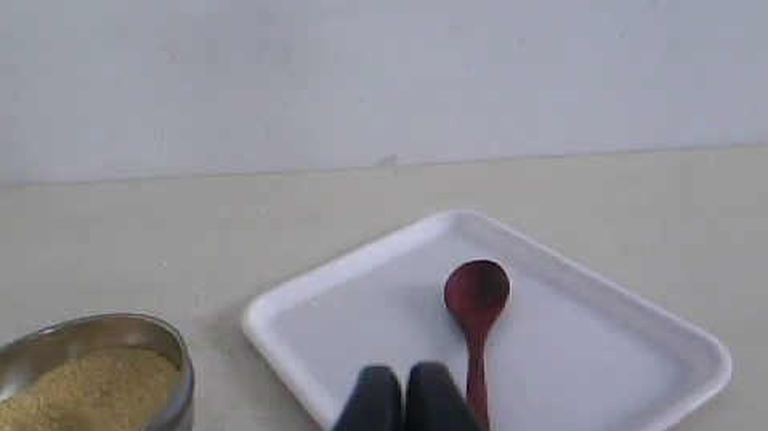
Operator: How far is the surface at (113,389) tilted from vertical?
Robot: 77 deg
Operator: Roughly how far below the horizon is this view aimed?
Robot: 28 deg
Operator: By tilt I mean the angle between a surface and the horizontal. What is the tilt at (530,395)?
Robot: 0 deg
